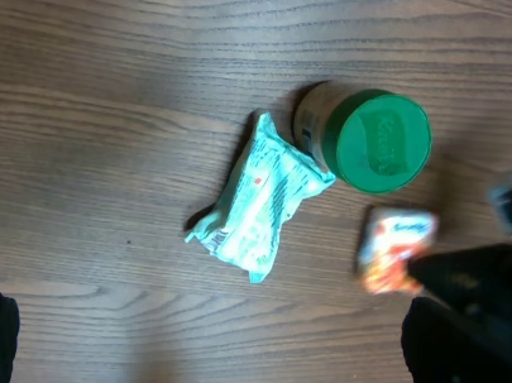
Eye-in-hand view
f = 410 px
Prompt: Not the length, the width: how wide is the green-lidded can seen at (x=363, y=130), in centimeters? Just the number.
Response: 5.9

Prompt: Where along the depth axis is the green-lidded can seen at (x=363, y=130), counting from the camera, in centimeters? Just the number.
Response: 25.4

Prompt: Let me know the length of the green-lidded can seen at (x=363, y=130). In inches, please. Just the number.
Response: 3.7

